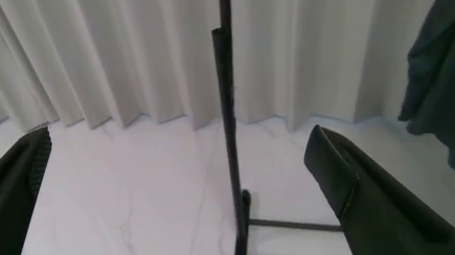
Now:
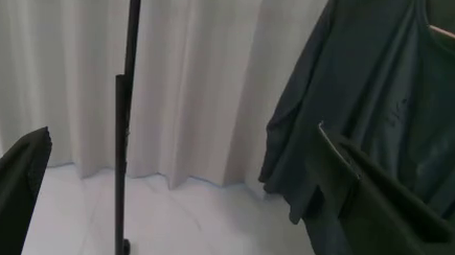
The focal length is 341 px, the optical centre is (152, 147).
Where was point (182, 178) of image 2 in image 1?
[303, 118]
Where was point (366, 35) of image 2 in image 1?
out of view
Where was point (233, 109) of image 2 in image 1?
[363, 32]
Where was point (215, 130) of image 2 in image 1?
[341, 60]
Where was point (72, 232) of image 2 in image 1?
[191, 185]
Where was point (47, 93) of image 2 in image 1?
[150, 51]
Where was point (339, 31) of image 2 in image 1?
out of view
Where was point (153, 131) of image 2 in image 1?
[265, 72]
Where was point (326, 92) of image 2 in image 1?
out of view
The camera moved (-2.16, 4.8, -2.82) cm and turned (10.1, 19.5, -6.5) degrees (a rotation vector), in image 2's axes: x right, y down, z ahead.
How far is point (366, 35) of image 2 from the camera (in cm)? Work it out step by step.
Same point in image 1: out of view, so can't triangulate
Depth ≈ 71.1 cm
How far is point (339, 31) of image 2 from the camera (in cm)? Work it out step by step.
Same point in image 1: out of view, so can't triangulate
Depth ≈ 76.5 cm
